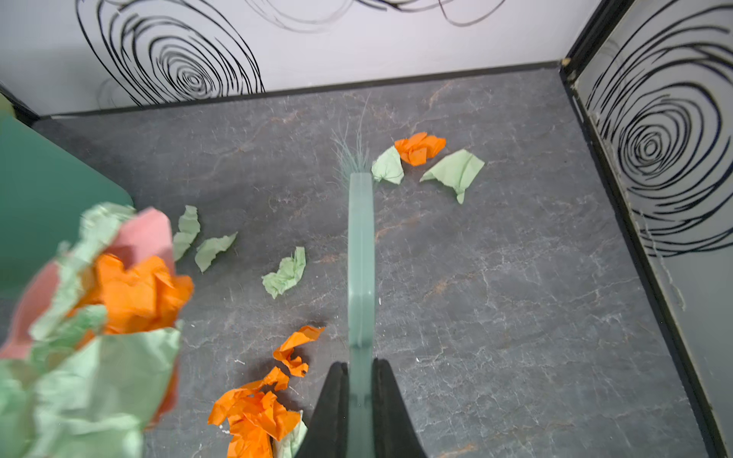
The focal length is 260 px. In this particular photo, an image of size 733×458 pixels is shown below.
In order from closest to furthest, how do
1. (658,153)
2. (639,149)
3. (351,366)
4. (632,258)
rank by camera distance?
(351,366)
(632,258)
(658,153)
(639,149)

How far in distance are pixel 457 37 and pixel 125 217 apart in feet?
1.795

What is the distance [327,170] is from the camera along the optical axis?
0.445 m

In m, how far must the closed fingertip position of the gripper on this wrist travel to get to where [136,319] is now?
0.187

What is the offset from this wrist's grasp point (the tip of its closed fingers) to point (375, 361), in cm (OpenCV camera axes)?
(0.7, -0.7, -0.5)

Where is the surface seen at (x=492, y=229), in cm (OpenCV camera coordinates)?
(19.7, 0.2, 37.4)

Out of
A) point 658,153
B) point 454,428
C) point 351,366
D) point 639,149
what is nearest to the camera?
point 351,366

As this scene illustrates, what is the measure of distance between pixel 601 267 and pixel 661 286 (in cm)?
11.3

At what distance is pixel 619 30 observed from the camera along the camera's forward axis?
0.414m

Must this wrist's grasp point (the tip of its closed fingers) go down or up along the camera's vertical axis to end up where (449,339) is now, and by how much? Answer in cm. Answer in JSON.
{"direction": "down", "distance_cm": 8.4}

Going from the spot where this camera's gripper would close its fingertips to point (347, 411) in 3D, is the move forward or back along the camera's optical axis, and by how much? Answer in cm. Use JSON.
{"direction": "back", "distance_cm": 1.9}

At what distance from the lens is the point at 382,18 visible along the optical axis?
0.439m

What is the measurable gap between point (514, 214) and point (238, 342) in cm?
43.3

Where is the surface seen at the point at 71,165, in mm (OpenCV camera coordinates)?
(-415, -86, 371)

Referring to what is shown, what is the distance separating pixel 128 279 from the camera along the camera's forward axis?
0.624ft

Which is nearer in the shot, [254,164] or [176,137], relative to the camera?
[254,164]

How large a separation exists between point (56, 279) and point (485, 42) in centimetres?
64.8

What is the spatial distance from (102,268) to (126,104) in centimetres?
61.0

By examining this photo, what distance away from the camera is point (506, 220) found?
1.235 feet

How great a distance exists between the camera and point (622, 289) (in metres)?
0.326

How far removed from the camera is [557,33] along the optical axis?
0.453 meters

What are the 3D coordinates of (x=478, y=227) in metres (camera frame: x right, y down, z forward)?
(0.178, -0.001, 0.378)

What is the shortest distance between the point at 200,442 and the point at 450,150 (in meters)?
0.528

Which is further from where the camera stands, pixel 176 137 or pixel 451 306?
pixel 176 137

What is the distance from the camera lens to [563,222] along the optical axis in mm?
365

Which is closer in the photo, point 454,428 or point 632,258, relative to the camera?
point 454,428

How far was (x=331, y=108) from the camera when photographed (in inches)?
19.48
